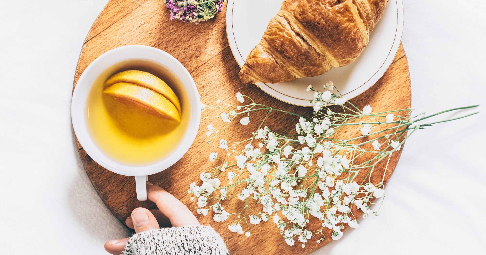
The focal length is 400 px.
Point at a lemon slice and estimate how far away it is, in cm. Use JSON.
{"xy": [144, 100], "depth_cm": 30.0}
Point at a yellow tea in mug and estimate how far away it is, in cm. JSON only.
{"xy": [130, 130], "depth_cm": 31.9}
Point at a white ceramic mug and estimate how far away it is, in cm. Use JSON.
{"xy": [144, 64], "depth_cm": 31.4}
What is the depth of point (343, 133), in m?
0.348
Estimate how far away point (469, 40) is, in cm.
37.9
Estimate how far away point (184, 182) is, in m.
0.347
